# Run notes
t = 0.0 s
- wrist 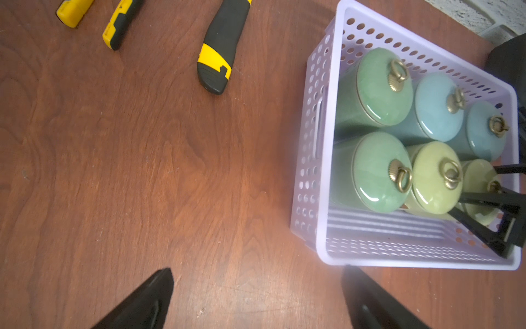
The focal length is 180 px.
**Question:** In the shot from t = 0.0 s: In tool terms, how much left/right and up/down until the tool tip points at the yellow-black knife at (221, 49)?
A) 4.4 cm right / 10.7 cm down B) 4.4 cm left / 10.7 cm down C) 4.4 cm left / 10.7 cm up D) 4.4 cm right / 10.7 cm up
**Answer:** C) 4.4 cm left / 10.7 cm up

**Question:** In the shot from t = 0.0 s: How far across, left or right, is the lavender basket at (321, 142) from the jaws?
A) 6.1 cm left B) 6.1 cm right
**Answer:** B) 6.1 cm right

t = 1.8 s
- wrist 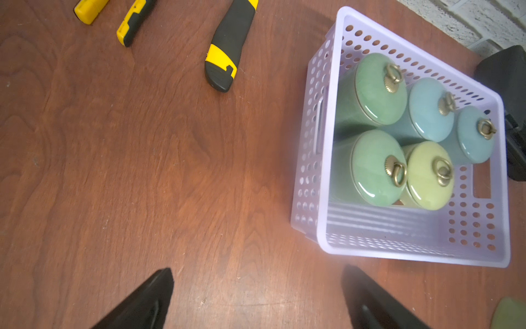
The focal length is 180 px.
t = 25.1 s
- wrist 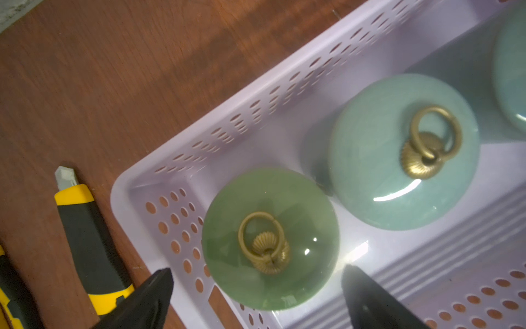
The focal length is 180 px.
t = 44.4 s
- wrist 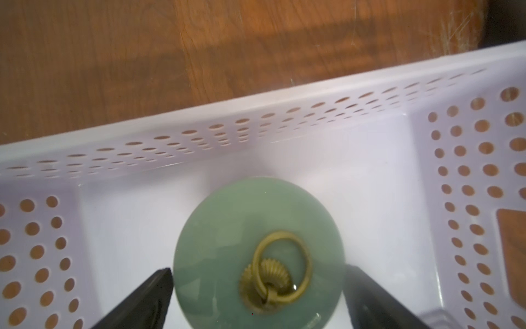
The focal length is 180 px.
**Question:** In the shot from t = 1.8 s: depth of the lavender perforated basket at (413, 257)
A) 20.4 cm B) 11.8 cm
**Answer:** A) 20.4 cm

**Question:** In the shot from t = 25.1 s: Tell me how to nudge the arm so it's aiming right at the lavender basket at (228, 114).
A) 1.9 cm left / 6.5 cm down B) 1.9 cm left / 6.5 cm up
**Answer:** B) 1.9 cm left / 6.5 cm up

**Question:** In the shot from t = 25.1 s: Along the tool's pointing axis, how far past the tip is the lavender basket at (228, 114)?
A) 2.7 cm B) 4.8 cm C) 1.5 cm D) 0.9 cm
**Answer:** B) 4.8 cm

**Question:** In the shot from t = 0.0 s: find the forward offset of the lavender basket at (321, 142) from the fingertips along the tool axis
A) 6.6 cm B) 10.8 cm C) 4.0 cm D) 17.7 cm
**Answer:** B) 10.8 cm

